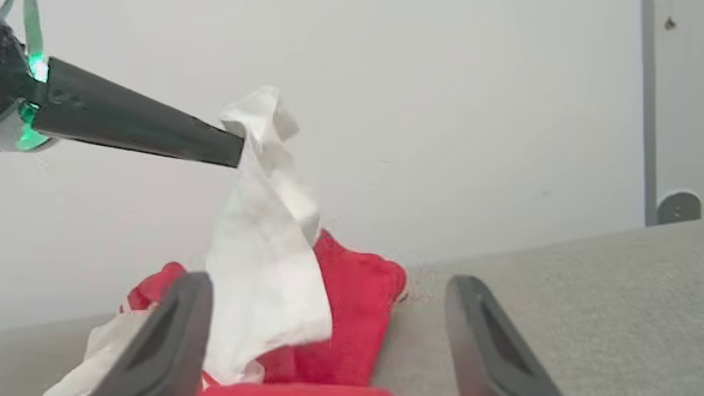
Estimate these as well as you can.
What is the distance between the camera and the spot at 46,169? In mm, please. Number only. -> 626
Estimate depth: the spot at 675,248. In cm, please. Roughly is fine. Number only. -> 38
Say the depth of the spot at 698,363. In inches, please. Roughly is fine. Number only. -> 11
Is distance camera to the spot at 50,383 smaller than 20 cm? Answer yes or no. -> no
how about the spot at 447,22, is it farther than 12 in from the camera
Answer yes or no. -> yes
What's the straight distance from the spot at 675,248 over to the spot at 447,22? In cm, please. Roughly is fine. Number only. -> 30
